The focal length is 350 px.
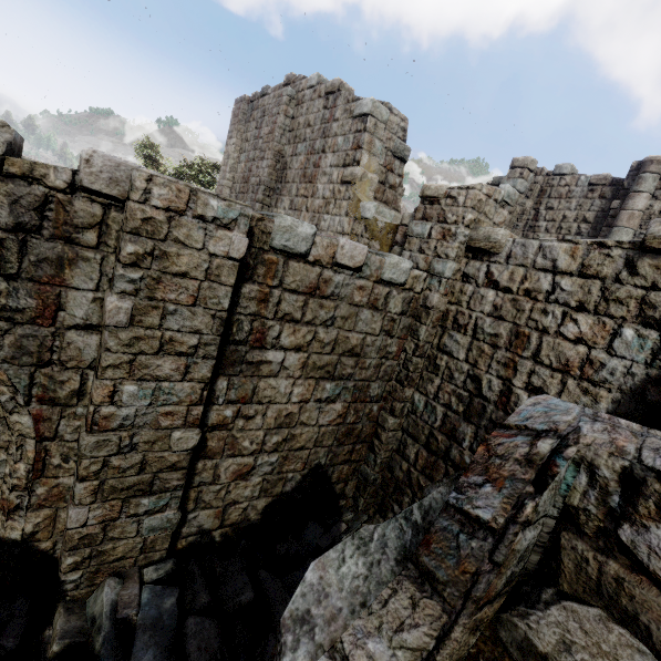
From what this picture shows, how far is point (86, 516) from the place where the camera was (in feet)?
14.3

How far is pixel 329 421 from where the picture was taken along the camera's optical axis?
6.80 meters

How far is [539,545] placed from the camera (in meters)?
1.27

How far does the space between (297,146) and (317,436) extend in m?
10.5

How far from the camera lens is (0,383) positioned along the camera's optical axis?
148 inches

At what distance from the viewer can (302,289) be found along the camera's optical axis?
18.0 ft

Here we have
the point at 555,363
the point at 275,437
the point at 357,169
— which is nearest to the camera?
the point at 555,363

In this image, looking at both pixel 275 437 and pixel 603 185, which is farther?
pixel 603 185

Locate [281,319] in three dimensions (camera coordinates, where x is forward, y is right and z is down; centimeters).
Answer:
(544, -75, -18)

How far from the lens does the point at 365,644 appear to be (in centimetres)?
122

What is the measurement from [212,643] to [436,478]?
4360mm

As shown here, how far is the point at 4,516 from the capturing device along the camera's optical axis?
4.26 meters

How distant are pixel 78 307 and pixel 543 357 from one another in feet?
21.0

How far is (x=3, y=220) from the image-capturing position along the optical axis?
131 inches

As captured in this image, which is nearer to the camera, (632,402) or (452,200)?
(632,402)

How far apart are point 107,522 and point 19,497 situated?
40.6 inches

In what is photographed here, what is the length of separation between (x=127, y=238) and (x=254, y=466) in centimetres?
418

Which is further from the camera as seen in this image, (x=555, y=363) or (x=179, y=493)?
(x=555, y=363)

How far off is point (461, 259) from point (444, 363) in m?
2.05

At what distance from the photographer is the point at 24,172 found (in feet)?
10.8

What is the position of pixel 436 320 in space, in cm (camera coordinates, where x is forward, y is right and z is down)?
(709, 212, -21)

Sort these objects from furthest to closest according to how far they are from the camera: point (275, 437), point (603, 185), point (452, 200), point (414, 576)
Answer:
1. point (603, 185)
2. point (452, 200)
3. point (275, 437)
4. point (414, 576)

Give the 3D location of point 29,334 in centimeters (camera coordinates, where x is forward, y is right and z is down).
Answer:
(374, -321, 4)
